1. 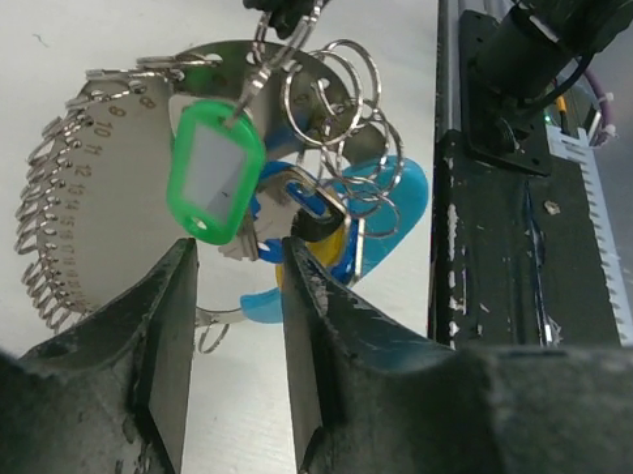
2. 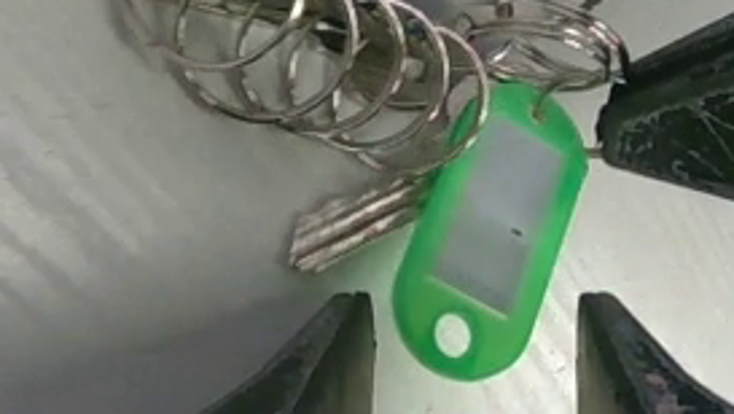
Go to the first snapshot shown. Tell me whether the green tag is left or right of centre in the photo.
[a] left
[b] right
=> [a] left
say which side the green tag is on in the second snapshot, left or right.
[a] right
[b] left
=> [a] right
